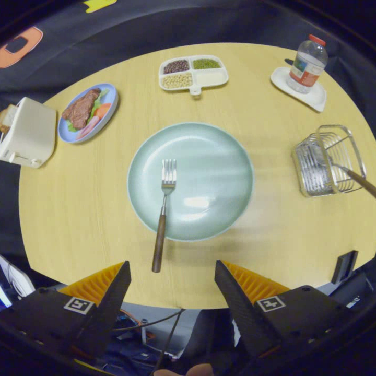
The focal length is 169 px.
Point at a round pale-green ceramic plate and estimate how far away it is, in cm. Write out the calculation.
Position in the image: (214, 172)
Edge pixels: (126, 182), (253, 182)
Apparent size = 253 − 126 = 127 px
Real size ≈ 20.6 cm
Distance from the camera = focal length × real size / apparent size = 169 × 20.6 / 127 = 27.4 cm
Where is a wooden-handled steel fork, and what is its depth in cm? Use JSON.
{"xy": [162, 214], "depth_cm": 26.0}
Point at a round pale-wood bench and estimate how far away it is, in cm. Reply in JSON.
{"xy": [84, 209], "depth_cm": 32.6}
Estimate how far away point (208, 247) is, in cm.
25.5
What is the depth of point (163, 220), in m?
0.25
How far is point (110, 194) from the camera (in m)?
0.31
